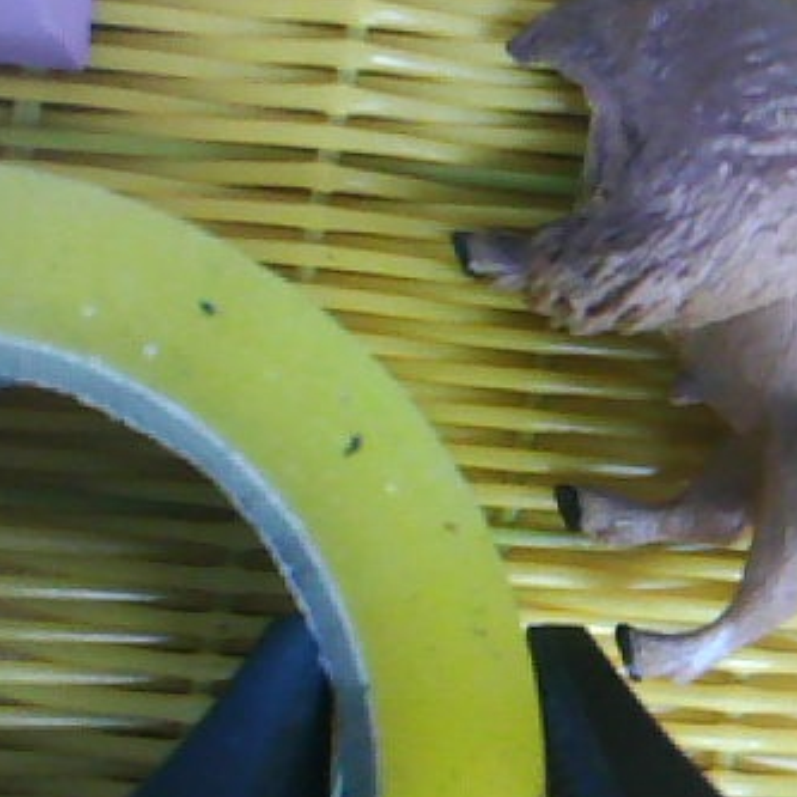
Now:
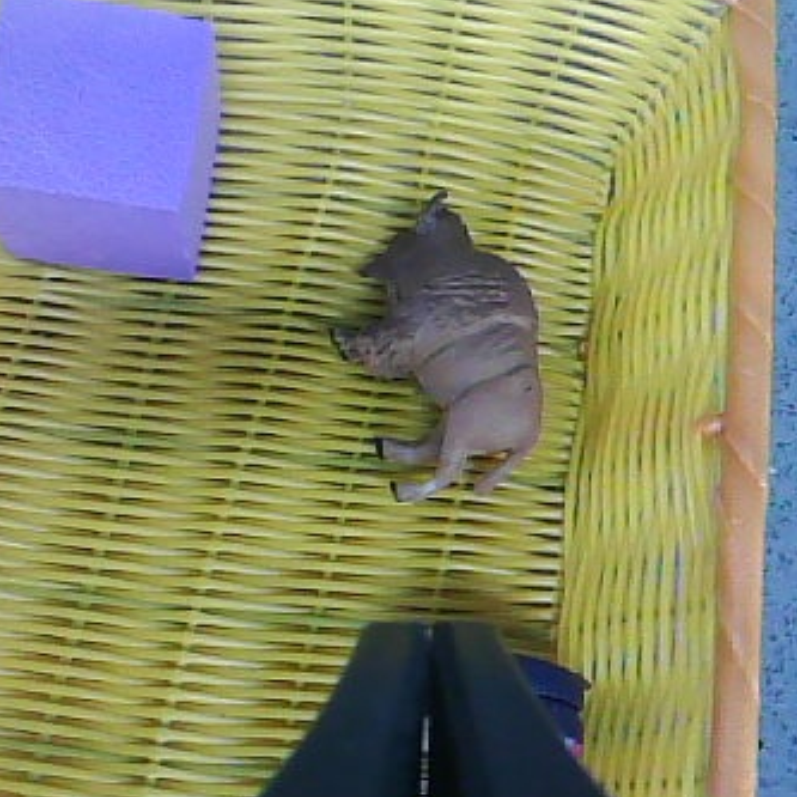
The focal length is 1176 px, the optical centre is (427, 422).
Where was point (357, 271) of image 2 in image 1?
[499, 36]
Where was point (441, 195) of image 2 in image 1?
out of view
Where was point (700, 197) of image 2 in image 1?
out of view
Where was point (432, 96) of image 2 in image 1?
out of view
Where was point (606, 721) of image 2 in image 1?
out of view
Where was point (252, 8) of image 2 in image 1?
out of view
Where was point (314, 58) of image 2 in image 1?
out of view
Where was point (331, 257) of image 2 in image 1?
out of view
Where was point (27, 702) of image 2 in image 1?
out of view
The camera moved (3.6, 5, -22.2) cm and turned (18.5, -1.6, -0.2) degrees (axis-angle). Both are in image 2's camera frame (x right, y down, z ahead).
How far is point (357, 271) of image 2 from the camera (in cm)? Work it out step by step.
In image 1: (499, 36)
Lens distortion: small
Without the rotation = (499, 36) rotated by (-18.5, 1.6, 0.2) degrees = (529, 429)
Parallax in x = 529 - 357 = 172 px
Pixels from centre = 529 - 427 = 102 px
Depth = (focal length · move right - pixels from centre · move ahead) / parallax = (1176 · 3.6 - 102 · (-22.2)) / 172 = (4233.6 - (-2264.4)) / 172 = 6498 / 172 = 37.8 cm
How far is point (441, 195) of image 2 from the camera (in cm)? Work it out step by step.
In image 1: out of view, so can't triangulate
Depth ≈ 37.0 cm
